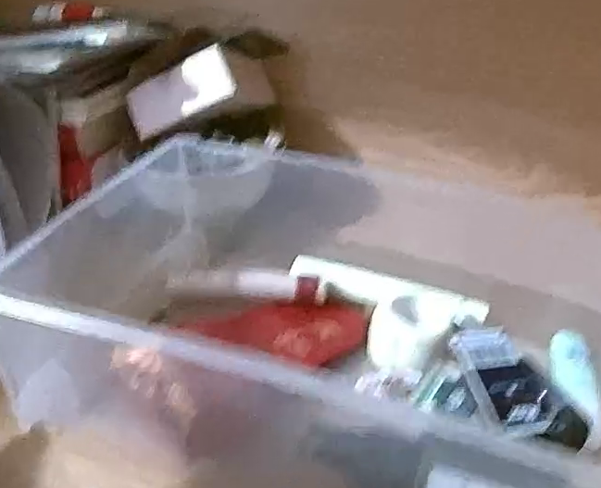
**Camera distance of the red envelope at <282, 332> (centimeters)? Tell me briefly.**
Measured from the camera, the red envelope at <282, 332> is 27.2 cm away.

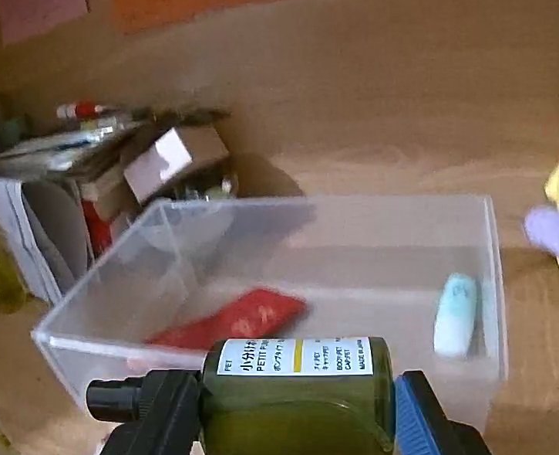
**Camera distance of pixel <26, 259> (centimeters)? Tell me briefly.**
Measured from the camera, pixel <26, 259> is 40.6 cm away.

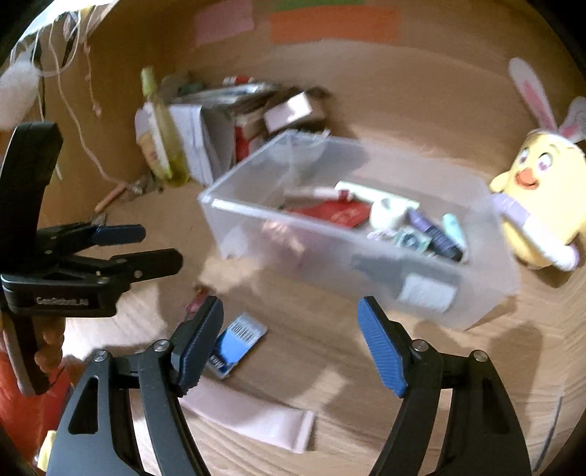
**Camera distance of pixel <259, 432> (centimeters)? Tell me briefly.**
Measured from the camera, pixel <259, 432> is 10.9 cm away.

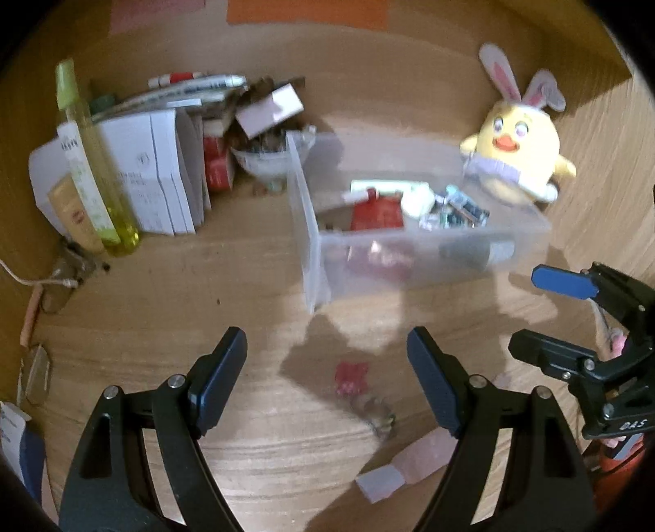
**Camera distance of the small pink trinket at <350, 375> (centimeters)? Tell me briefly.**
Measured from the camera, the small pink trinket at <350, 375> is 16.1 cm away.

